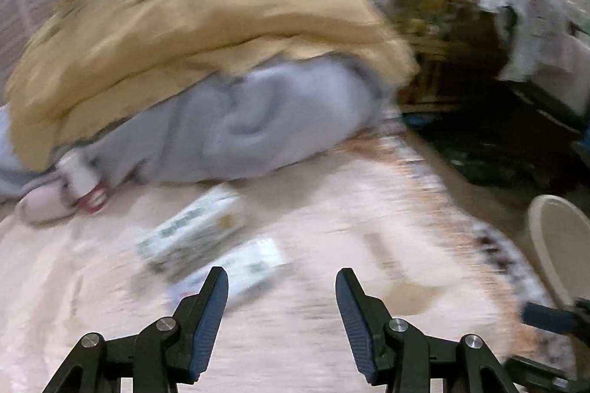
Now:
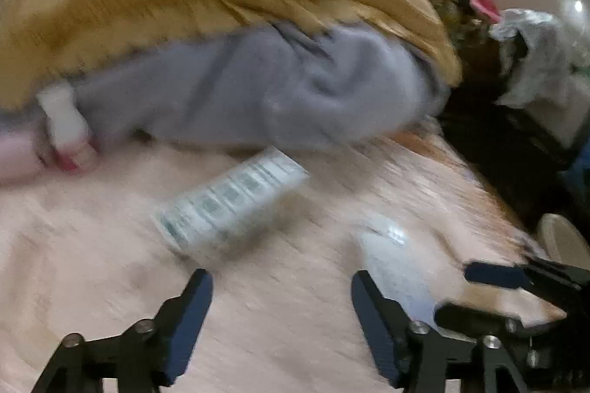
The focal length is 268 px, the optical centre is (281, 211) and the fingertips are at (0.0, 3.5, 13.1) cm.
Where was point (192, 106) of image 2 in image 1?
[163, 153]
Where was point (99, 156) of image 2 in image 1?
[107, 197]
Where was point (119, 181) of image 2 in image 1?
[123, 214]
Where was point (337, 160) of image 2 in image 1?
[286, 179]
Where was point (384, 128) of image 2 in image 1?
[317, 145]
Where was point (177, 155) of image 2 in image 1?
[161, 190]
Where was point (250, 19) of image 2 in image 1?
[189, 76]
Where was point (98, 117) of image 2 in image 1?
[102, 167]
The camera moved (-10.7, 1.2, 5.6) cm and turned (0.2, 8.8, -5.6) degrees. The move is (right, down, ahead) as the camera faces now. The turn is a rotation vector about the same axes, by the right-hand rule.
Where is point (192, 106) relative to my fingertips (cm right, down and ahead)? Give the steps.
In image 1: (163, 153)
Lens distortion: too large to triangulate
Estimated depth ≈ 23.5 cm
Right of the camera ≈ -8.6 cm
Down from the camera ≈ -10.2 cm
From the fingertips = (right, down, depth) - fingertips = (-8.6, -10.2, 23.5) - (0.0, 3.5, 13.1) = (-8.6, -13.7, 10.4) cm
Between the fingers? no
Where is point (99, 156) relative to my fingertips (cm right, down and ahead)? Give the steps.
In image 1: (107, 197)
Lens distortion: too large to triangulate
Estimated depth ≈ 25.7 cm
Right of the camera ≈ -21.3 cm
Down from the camera ≈ -6.5 cm
From the fingertips = (right, down, depth) - fingertips = (-21.3, -6.5, 25.7) - (0.0, 3.5, 13.1) = (-21.3, -10.0, 12.6) cm
Between the fingers? no
